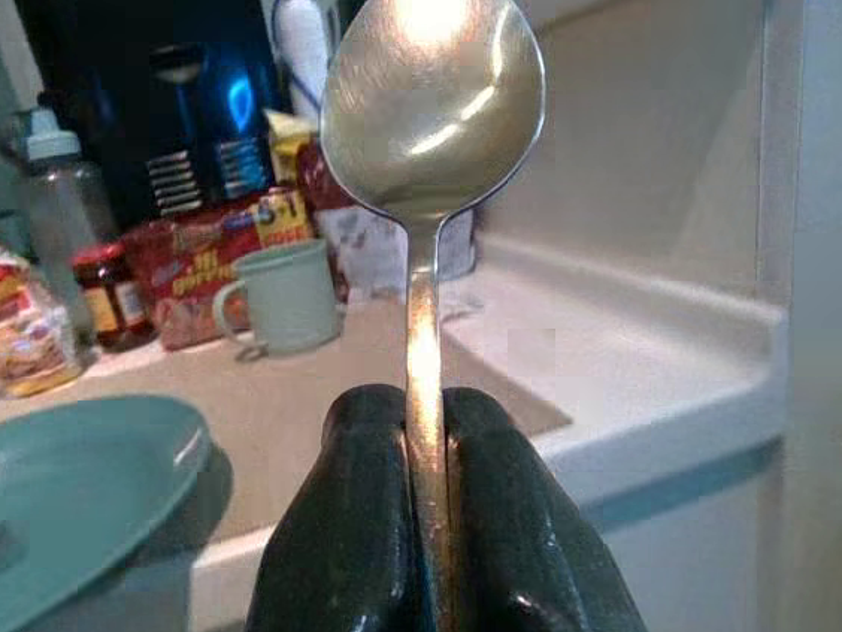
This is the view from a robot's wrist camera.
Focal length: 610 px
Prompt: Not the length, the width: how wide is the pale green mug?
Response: 3.9 inches

